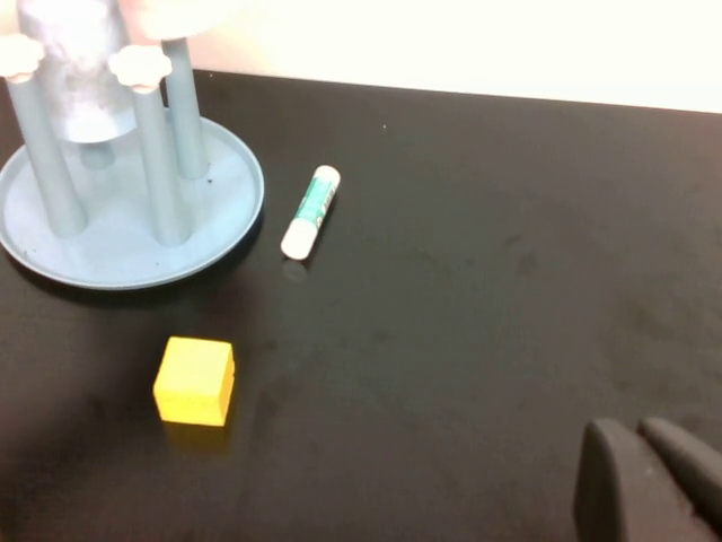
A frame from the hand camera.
Quick one: depth of the point at column 597, row 271?
(A) 64.7 cm
(B) 92.7 cm
(C) 45.1 cm
(D) 132.9 cm
(C) 45.1 cm
Could you estimate how far the cup stand at column 123, row 242 is from the camera?
(A) 20.0 cm
(B) 4.6 cm
(C) 9.6 cm
(D) 41.8 cm
(D) 41.8 cm
the point at column 552, row 38 vs the point at column 67, row 500, which is further away
(A) the point at column 552, row 38
(B) the point at column 67, row 500
(A) the point at column 552, row 38
